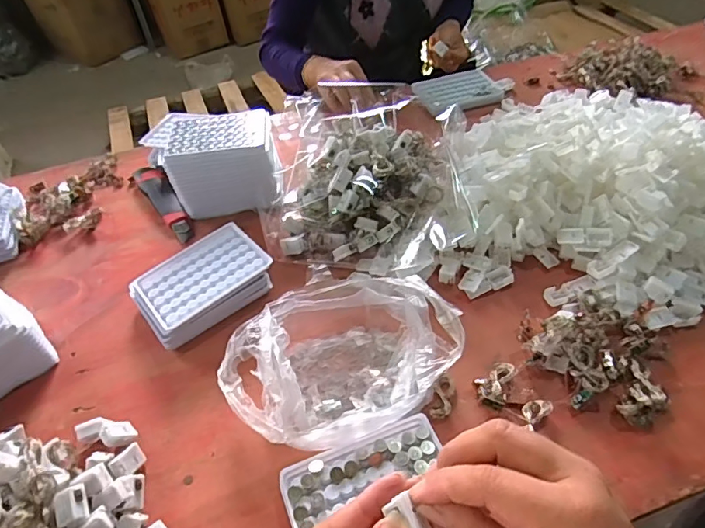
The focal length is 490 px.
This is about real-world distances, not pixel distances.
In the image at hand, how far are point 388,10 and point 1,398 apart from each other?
0.934 m

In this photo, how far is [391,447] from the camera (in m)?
0.404

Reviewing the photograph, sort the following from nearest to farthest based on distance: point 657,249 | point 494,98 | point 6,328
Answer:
1. point 6,328
2. point 657,249
3. point 494,98

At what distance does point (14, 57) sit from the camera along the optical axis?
7.251 ft

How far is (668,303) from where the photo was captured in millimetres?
499

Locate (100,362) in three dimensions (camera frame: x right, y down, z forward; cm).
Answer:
(-26.5, 10.3, 51.4)

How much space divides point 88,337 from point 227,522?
0.879ft

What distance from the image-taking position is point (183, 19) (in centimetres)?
219.8

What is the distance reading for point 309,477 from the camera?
388 mm

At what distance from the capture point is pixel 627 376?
1.447ft

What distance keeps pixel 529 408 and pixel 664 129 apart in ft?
1.234

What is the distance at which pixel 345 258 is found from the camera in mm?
581

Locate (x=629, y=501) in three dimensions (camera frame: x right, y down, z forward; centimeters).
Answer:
(21.8, 18.7, 38.6)

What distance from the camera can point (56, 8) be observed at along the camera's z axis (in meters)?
2.071

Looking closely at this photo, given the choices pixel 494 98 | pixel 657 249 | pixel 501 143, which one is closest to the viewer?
pixel 657 249

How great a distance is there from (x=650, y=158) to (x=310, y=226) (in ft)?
1.295

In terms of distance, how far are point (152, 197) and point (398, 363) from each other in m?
0.428

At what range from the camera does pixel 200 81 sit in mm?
2086

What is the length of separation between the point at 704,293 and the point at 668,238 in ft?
0.215

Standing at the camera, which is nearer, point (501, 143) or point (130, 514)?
point (130, 514)

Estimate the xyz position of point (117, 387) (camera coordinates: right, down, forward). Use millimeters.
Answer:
(-236, 124, 491)

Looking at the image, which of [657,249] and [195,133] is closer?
[657,249]

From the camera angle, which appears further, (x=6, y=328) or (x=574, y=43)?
(x=574, y=43)
